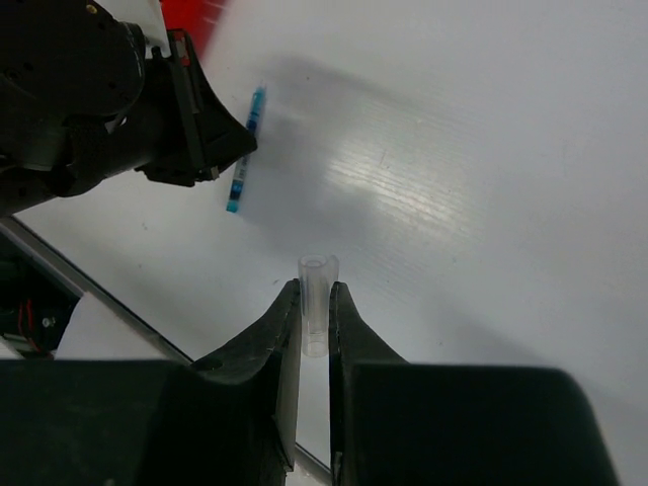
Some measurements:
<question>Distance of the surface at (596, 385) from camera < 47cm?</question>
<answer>yes</answer>
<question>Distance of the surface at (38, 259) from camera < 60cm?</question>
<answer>yes</answer>
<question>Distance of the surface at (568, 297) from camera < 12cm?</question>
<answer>no</answer>
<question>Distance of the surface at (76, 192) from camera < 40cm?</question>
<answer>yes</answer>
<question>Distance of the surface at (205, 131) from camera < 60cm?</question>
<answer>yes</answer>
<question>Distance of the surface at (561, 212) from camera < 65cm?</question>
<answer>yes</answer>
